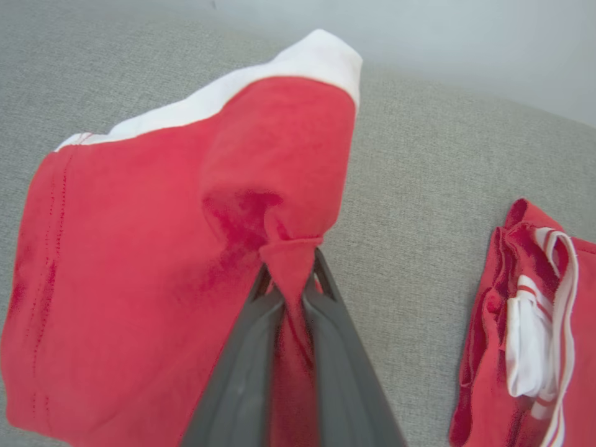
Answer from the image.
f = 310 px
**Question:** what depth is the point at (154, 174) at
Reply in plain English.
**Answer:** Looks like 15.7 centimeters.

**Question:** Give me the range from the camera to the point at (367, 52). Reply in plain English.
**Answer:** Roughly 44.6 centimeters.

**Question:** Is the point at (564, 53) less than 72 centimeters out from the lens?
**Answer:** yes

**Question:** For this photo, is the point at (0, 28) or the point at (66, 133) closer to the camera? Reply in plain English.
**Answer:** The point at (66, 133), I think.

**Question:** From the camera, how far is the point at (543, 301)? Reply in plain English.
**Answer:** 18.5 centimeters, roughly.

